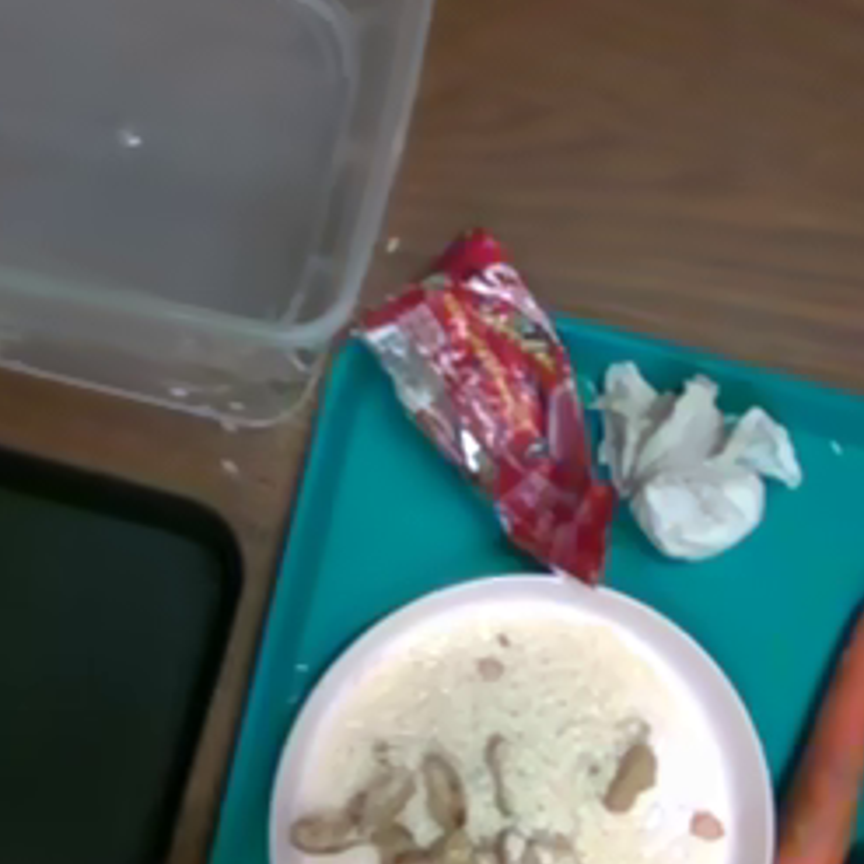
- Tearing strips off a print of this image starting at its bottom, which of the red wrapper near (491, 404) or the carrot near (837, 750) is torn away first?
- the carrot
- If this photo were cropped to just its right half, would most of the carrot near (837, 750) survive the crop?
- yes
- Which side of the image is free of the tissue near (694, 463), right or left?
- left
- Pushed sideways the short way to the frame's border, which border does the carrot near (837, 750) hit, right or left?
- right
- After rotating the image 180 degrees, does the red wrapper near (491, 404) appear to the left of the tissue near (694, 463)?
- no
